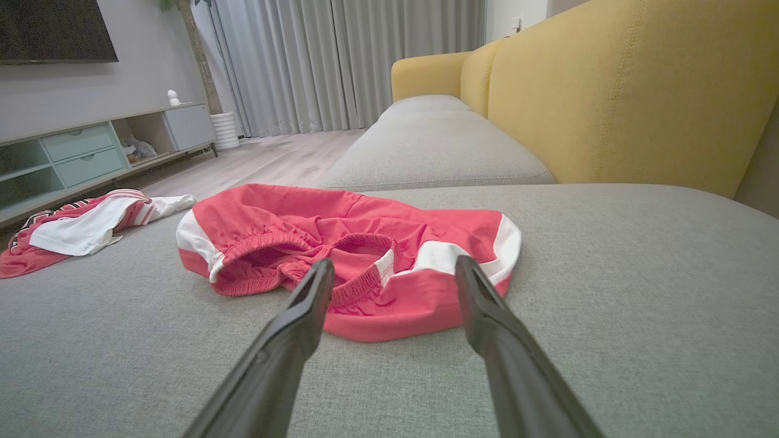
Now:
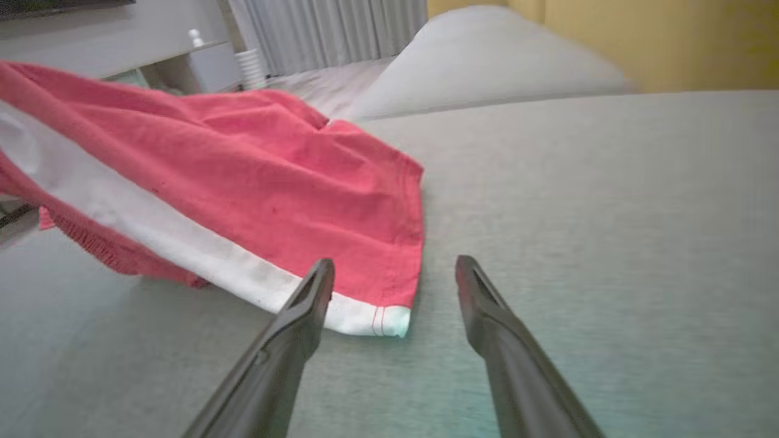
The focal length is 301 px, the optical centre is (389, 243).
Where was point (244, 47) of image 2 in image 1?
[221, 110]
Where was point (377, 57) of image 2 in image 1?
[347, 128]
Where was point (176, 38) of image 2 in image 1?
[153, 96]
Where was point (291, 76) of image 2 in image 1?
[264, 138]
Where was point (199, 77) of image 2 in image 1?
[171, 133]
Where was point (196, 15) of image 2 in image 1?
[176, 78]
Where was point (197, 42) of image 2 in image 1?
[174, 102]
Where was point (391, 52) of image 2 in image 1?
[359, 125]
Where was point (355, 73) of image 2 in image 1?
[325, 141]
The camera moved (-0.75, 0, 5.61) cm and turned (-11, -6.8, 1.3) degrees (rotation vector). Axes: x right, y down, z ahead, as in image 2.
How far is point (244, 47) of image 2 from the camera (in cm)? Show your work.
Same point in image 1: (221, 110)
Lens distortion: small
With the camera's turn undone = (221, 110) rotated by (11, 6.8, -1.3) degrees = (247, 48)
Shift in x = 247 - 244 = 3 px, too small to triangulate
Depth by eye: about 299.1 cm
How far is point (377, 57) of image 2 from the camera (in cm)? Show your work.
Same point in image 1: (347, 128)
Lens distortion: small
With the camera's turn undone = (347, 128) rotated by (11, 6.8, -1.3) degrees = (377, 58)
Shift in y = 58 - 57 = 1 px, too small to triangulate
Depth by eye: about 341.8 cm
